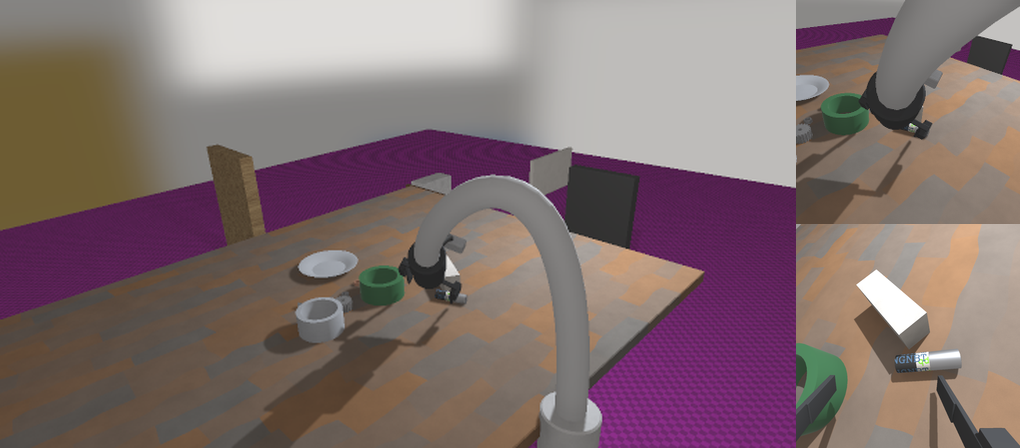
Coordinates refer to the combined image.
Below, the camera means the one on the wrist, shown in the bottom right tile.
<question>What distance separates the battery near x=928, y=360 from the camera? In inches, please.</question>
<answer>About 5.2 inches.</answer>
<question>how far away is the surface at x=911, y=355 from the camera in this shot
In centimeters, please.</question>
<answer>14.1 centimeters or so.</answer>
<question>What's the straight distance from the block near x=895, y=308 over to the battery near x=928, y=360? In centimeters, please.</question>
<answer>Straight line: 6.8 centimeters.</answer>
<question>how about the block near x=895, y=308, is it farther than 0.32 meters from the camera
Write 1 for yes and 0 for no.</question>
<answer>0</answer>
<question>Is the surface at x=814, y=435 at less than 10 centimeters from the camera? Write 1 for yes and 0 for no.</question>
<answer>0</answer>
